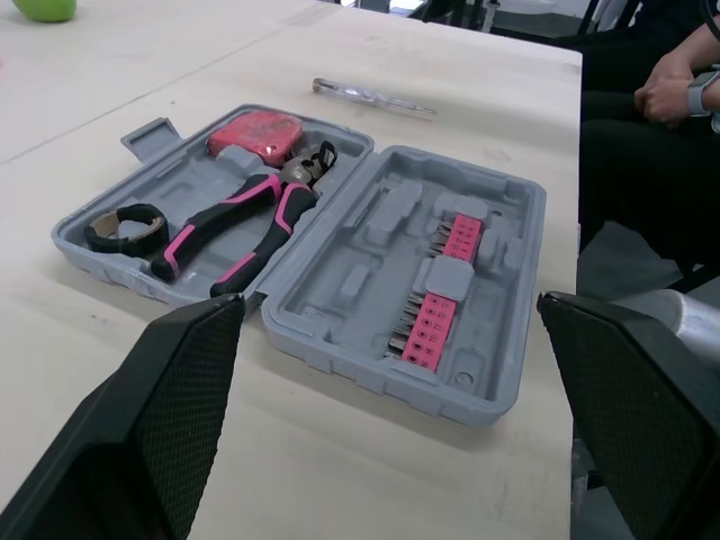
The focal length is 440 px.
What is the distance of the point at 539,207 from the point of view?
0.294 m

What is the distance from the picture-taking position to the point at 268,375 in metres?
0.201

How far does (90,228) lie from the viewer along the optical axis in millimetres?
242

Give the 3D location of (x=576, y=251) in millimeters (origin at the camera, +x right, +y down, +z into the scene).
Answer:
(145, -11, 288)

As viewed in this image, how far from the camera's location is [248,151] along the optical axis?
1.027ft

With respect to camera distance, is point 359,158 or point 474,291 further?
point 359,158

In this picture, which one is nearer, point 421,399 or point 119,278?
point 421,399

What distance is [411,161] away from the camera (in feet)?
1.074

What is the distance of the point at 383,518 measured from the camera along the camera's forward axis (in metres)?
0.161

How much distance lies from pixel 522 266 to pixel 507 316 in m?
0.040

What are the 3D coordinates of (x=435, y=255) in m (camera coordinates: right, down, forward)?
(0.045, -0.007, 0.254)

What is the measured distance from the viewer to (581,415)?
0.084 meters

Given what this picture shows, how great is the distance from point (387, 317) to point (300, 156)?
5.89 inches

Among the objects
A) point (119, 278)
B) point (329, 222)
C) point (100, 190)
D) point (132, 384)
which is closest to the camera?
point (132, 384)

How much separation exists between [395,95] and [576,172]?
0.663ft

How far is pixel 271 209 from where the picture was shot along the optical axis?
279mm

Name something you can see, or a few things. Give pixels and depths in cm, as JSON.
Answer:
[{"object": "case", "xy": [473, 246], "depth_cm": 25.6}]

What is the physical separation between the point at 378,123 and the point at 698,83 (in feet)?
2.546
